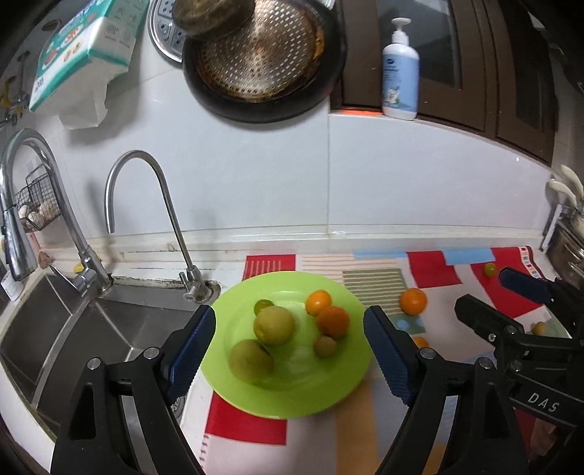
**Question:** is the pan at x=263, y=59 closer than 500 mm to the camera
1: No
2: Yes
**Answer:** 2

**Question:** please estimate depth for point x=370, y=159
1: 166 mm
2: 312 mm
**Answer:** 2

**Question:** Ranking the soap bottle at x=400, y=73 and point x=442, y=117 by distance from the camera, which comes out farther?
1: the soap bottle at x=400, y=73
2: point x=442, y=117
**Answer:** 2

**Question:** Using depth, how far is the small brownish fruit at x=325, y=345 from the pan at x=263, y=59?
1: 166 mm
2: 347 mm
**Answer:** 2

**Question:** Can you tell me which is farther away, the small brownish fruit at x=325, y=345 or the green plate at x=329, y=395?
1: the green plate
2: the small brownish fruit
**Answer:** 2

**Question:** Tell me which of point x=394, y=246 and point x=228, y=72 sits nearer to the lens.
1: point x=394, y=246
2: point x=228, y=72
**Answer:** 2

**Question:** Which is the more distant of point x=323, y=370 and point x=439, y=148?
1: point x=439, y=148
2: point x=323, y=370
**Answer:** 1

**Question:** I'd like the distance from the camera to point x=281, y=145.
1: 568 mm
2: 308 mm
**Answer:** 2

